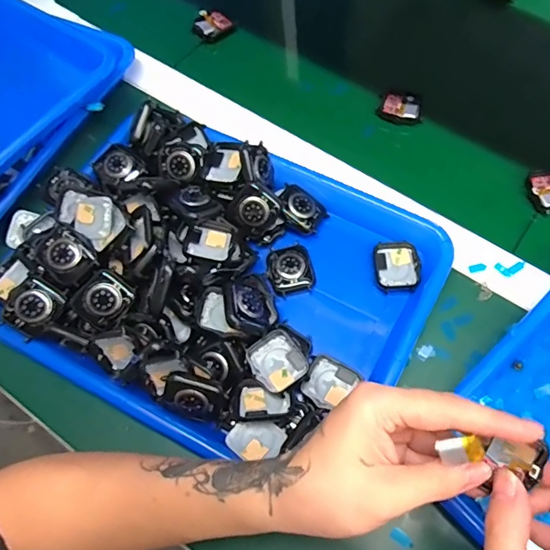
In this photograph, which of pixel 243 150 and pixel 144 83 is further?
pixel 144 83

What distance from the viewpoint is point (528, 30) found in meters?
0.520

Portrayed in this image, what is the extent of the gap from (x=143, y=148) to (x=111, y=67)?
0.102 metres

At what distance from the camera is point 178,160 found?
421 mm

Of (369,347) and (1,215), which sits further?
(1,215)

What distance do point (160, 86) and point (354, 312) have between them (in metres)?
0.359

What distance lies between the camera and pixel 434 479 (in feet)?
0.741

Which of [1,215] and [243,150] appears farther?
[1,215]

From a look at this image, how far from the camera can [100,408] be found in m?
0.536

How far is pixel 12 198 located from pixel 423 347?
38.3 cm

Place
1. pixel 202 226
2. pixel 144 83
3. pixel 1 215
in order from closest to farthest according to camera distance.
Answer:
1. pixel 202 226
2. pixel 1 215
3. pixel 144 83

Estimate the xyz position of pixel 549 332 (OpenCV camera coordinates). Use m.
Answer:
(0.224, 0.047, 0.353)

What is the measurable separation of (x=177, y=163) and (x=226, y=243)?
9.0cm

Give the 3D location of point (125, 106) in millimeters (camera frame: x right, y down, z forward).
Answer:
(-163, -186, 546)

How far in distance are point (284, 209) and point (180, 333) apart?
137mm

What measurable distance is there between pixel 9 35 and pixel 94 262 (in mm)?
365

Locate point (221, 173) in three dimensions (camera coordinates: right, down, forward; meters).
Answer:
(-0.045, -0.088, 0.421)

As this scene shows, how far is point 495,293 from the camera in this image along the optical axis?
0.376 m

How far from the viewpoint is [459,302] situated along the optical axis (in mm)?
379

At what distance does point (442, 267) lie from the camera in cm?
36.6

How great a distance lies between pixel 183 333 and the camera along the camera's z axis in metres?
0.379

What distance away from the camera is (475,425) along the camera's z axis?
0.703 ft

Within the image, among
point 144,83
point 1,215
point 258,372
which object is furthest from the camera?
point 144,83
